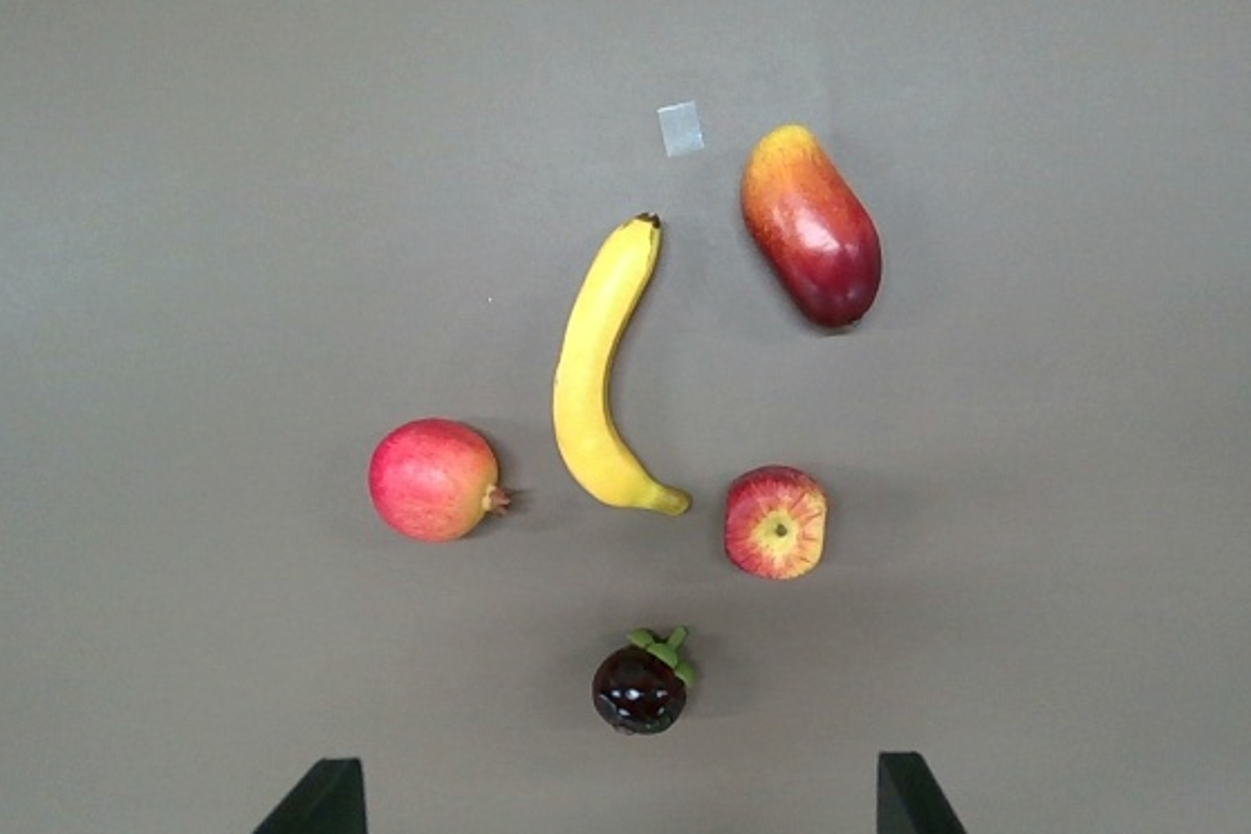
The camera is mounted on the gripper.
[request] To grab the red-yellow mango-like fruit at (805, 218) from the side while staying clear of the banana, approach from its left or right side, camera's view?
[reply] Right.
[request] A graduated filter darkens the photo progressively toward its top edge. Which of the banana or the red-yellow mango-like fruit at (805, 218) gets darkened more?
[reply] The red-yellow mango-like fruit.
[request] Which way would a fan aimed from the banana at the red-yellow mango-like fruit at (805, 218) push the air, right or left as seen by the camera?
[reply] Right.
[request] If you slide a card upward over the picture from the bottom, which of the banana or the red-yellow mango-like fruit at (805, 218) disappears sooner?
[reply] The banana.
